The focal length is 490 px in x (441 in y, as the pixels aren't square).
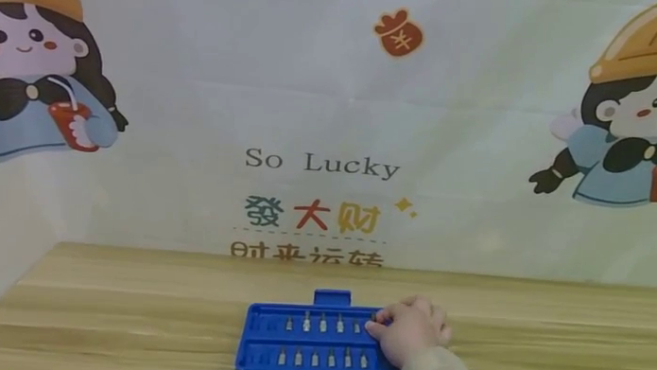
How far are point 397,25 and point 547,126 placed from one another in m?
0.249

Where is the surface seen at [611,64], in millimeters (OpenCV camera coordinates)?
(342, -161, 569)

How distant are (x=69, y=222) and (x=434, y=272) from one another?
0.579 meters

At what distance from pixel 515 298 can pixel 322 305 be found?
0.977 feet

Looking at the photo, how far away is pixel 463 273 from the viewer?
0.804 m

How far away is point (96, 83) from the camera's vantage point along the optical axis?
64.6cm

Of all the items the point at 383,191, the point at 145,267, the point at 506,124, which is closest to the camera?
the point at 506,124

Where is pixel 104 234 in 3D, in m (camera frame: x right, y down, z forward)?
(-0.356, 0.085, 0.803)

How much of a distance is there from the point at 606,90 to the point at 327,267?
1.631 ft

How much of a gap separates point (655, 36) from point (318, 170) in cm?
45.2

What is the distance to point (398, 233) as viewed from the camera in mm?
759

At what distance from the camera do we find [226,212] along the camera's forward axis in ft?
2.477

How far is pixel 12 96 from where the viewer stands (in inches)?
25.62

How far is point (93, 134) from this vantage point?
701 mm

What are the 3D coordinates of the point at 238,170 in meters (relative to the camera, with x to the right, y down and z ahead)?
(-0.126, -0.023, 0.694)

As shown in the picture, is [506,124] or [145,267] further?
[145,267]

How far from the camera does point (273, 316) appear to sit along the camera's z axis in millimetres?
684

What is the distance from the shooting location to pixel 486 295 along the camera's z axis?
767 millimetres

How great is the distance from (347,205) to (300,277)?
6.06 inches

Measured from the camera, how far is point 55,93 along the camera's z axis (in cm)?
67.2

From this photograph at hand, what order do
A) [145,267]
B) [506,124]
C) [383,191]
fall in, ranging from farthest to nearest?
[145,267] > [383,191] > [506,124]

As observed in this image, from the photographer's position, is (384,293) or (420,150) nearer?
(420,150)
